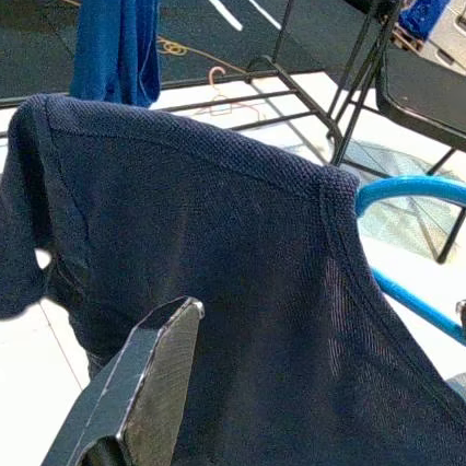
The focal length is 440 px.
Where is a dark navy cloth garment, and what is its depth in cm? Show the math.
Pixel: (116, 65)
Endpoints: (76, 51), (156, 51)
Size in pixels = 156 - 76 = 80 px
True size ≈ 13.6 cm
Depth = focal length * true size / size in pixels = 440 * 13.6 / 80 = 74.8 cm
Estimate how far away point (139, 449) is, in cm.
7.0
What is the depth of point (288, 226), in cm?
13.5
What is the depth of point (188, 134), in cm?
14.7
